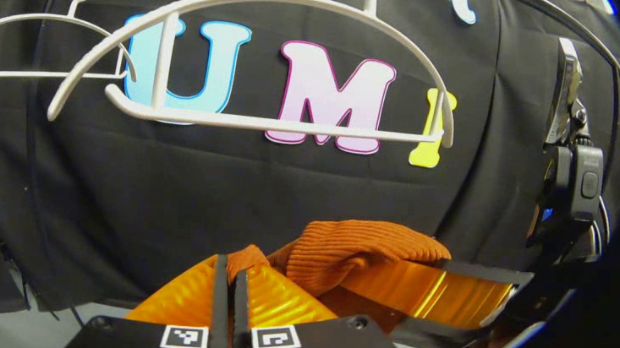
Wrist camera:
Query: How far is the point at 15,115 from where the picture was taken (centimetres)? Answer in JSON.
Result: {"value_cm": 40.1}
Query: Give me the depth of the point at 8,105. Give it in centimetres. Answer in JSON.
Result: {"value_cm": 37.8}
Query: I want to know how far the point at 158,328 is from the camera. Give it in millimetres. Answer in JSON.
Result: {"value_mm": 61}
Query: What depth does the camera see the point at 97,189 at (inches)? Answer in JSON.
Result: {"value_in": 22.8}
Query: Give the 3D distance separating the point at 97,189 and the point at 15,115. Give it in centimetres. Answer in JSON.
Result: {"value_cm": 37.7}
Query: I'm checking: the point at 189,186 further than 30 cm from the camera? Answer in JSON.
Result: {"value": true}
